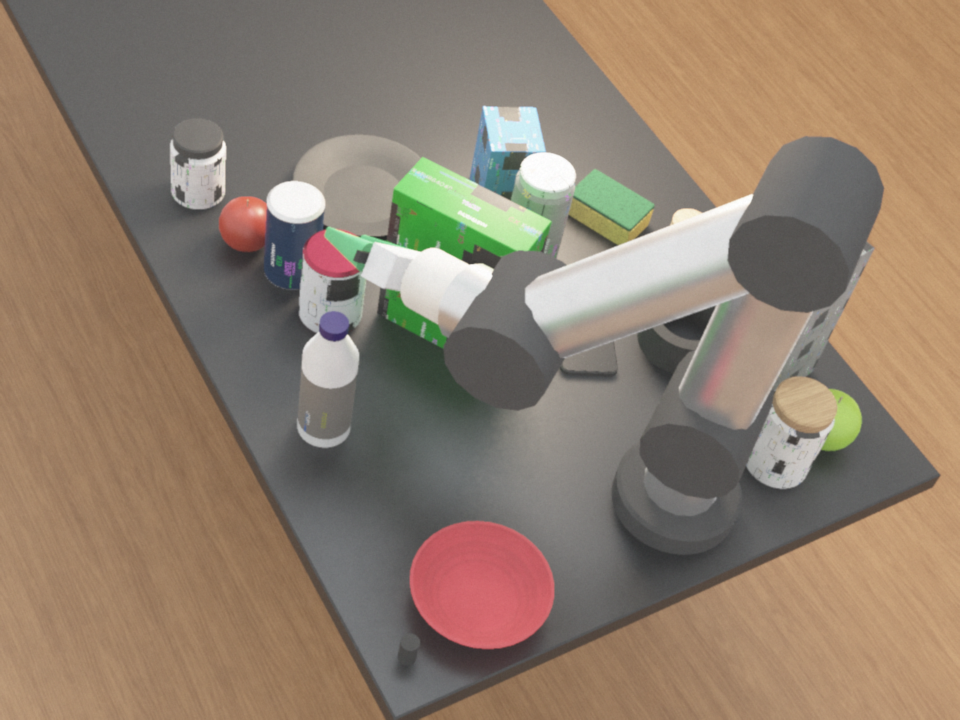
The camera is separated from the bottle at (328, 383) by 1.55 m.
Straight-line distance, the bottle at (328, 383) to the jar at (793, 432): 0.50 m.
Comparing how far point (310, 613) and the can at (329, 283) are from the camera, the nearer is the can at (329, 283).
